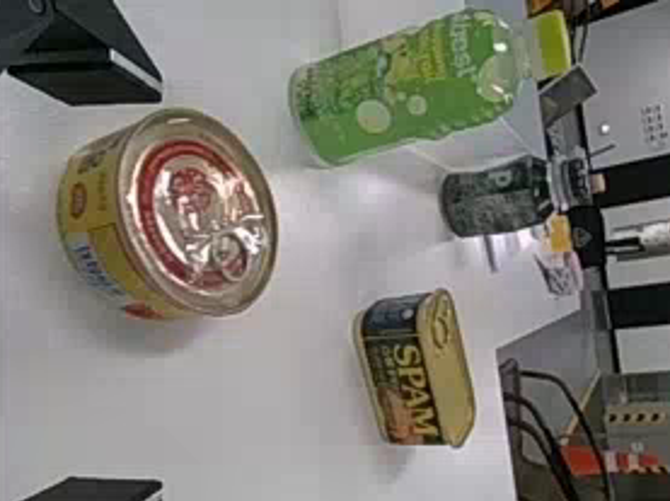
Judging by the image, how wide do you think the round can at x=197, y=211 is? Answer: 7.6 centimetres
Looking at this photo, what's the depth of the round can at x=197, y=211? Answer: 18.5 centimetres
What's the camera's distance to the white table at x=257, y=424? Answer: 24.3 centimetres
